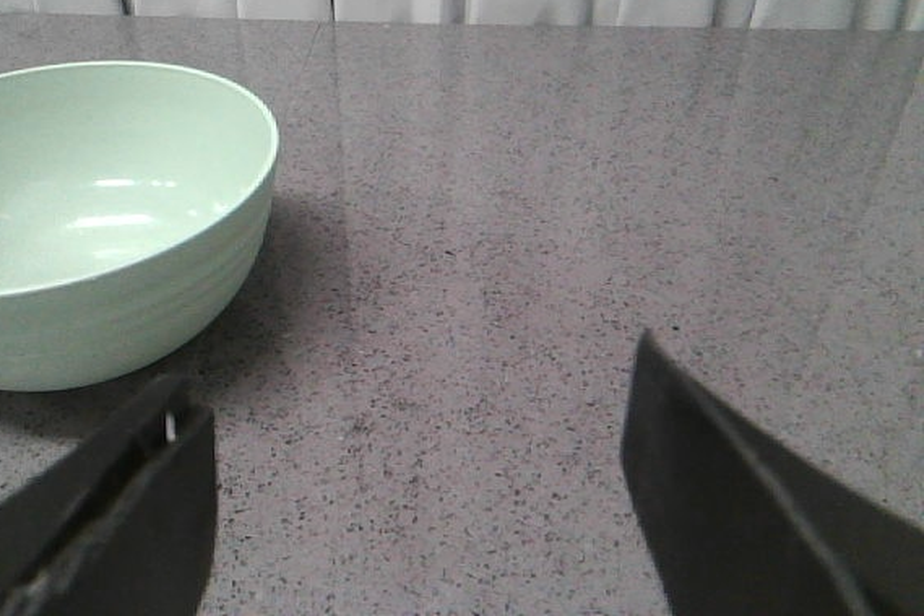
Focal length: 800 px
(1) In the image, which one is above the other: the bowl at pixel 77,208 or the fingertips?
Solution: the bowl at pixel 77,208
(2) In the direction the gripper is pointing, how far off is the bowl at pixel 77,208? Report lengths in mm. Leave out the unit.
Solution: 319
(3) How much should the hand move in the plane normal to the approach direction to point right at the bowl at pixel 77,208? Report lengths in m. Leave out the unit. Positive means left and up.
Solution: [0.185, -0.087]
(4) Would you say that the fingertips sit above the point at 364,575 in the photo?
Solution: yes
